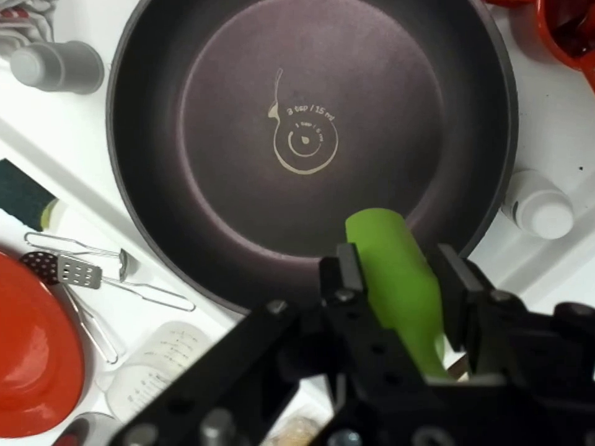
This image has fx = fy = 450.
How far into the scene is the small white bottle at pixel (x=541, y=211), counting from the camera? No need to be exact.

321 millimeters

Is the camera closer to the surface at (x=356, y=397) than to the surface at (x=457, y=102)?

yes

The surface at (x=350, y=339) and the surface at (x=322, y=91): which one is nearer to the camera?

the surface at (x=350, y=339)

How far back from the lens is the surface at (x=62, y=222)? No need to be exact.

475 millimeters

